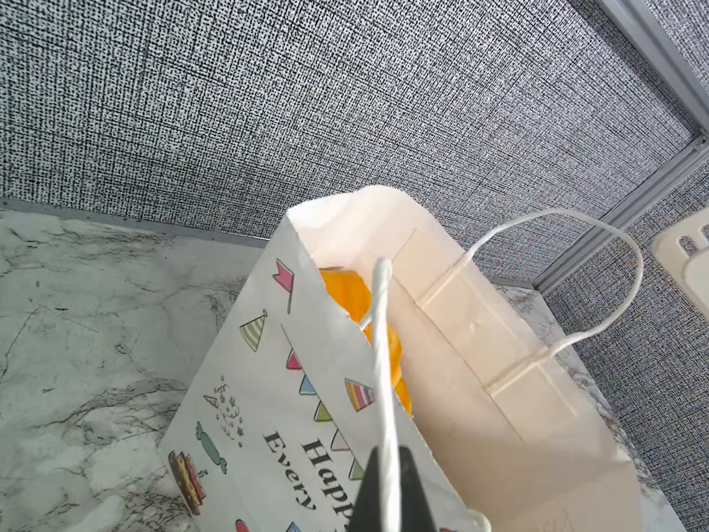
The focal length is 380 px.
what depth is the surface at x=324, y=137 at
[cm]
47.4 cm
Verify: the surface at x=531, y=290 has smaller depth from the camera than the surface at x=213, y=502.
no
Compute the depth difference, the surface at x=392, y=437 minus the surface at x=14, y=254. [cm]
-28.1 cm
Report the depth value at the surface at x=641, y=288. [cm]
73.6 cm
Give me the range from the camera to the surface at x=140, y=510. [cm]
30.5 cm
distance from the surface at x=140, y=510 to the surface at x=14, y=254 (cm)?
24.7 cm
